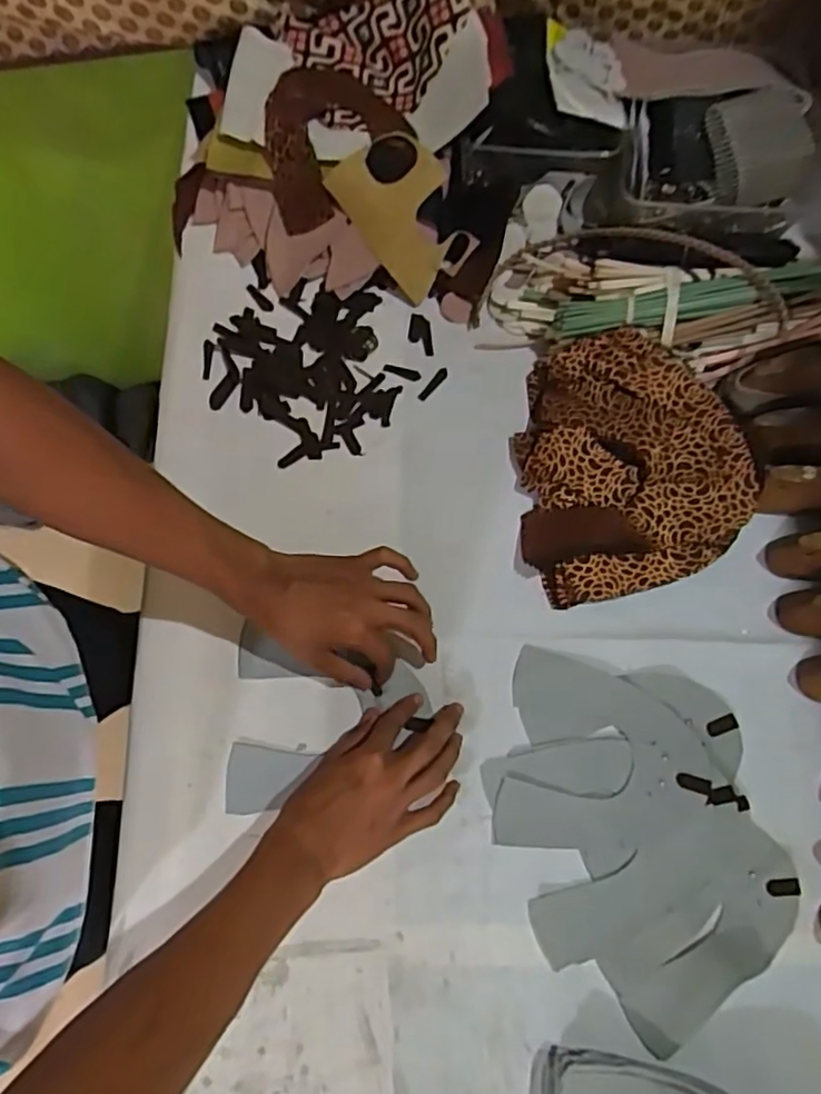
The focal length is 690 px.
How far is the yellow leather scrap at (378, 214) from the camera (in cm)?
64.5
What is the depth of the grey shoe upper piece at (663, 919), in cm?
52.7
